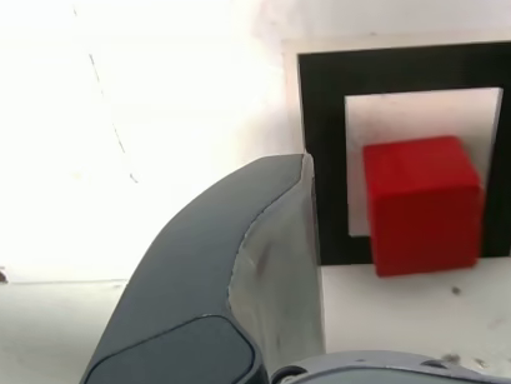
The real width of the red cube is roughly 4.1 cm.
